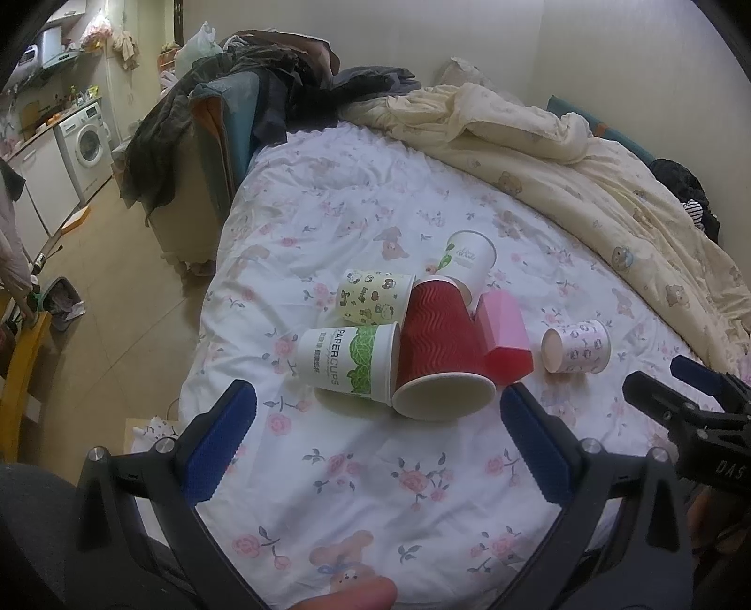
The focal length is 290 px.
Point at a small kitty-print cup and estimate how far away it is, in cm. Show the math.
Pixel: (369, 297)
Opposite edges: (337, 294), (407, 303)
Size in pixels = √((407 - 337)² + (303 - 294)²) = 71 px
Real size ≈ 6.9 cm
Distance from the camera = focal length × real size / size in pixels = 290 × 6.9 / 71 = 28.2 cm
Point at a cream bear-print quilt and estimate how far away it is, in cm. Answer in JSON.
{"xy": [334, 492], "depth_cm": 19.2}
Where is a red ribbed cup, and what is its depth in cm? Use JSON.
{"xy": [439, 335], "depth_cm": 23.4}
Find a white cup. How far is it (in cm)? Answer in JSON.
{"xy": [468, 261], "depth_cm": 32.0}
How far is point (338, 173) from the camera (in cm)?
53.6
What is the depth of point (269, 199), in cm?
43.3
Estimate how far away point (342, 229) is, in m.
0.41
